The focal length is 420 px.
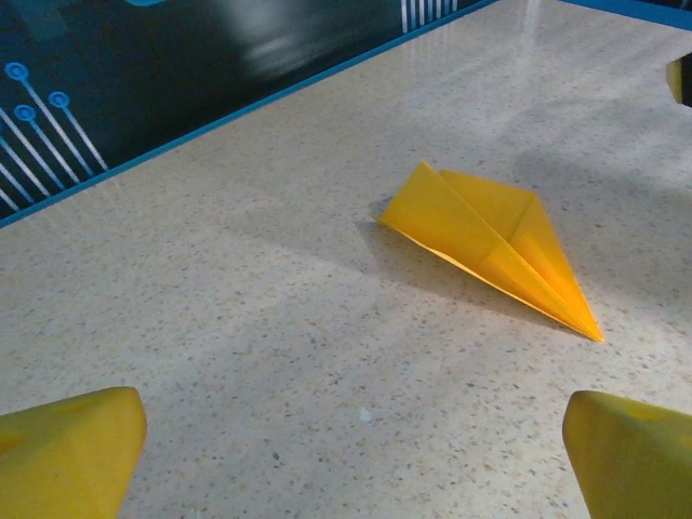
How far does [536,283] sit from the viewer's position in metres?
0.31

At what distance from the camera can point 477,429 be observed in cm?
26.4

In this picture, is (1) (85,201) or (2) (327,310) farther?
(1) (85,201)

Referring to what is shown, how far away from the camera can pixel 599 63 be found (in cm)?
53.2

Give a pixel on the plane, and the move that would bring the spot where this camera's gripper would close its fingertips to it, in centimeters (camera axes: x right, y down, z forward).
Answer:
(487, 243), offset (10.8, -4.6, 23.1)

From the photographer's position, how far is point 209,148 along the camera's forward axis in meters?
0.52

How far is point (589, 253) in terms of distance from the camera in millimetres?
341

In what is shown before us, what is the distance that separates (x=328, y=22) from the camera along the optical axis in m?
0.60

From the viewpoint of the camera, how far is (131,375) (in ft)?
1.06

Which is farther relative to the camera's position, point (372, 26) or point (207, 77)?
point (372, 26)

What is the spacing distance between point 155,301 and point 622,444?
1.203ft

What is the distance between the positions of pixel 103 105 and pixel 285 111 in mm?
219

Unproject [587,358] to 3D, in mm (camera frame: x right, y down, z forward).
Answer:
(165, 68, 284)

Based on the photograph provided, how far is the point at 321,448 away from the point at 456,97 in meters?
0.44

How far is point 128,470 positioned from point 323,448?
198 mm

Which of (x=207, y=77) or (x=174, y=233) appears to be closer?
(x=174, y=233)

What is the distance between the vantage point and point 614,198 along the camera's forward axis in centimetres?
37.6

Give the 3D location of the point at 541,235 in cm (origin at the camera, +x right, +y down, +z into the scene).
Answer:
(15.6, -1.9, 33.6)
